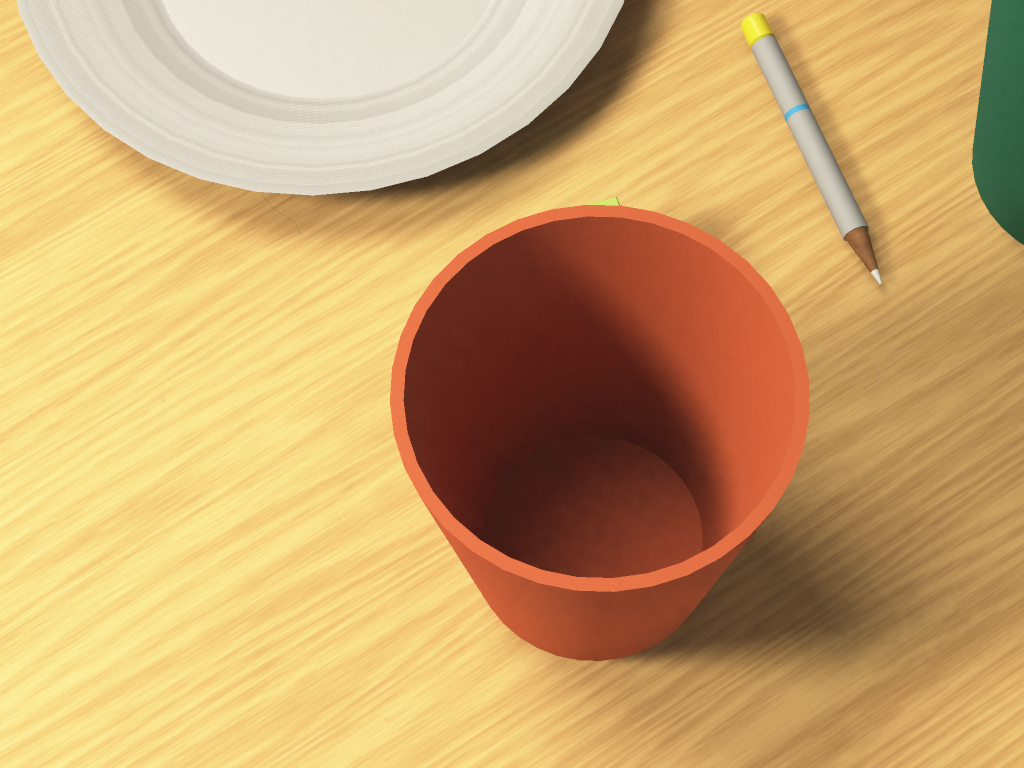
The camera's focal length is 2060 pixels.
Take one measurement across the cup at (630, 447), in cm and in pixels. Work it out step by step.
Real span ≈ 9.1 cm
Edge pixels: (428, 287), (748, 540)
Apparent span = √((748 − 428)² + (540 − 287)²) = 408 px
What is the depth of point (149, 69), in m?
0.590
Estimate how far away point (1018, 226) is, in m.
0.567
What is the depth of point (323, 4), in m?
0.605
